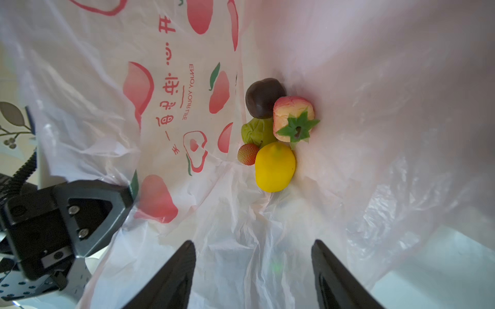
(1) Say right or left: where are the gripper jaws relative to the lemon in the photo?
Solution: left
(2) In this shot from the gripper camera, is the wrinkled green fruit seen at x=256, y=131 misaligned by more than 0.39 inches from the direction the gripper points? (Y/N)
Solution: Y
(3) Does a forward translation of 10 inches leave the gripper's fingertips short of the point level with the lemon? (Y/N)
Solution: N
